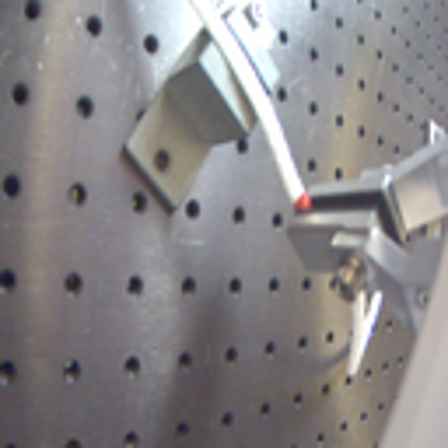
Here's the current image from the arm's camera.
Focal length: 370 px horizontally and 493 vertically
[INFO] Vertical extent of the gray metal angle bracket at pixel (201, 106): 2.9 cm.
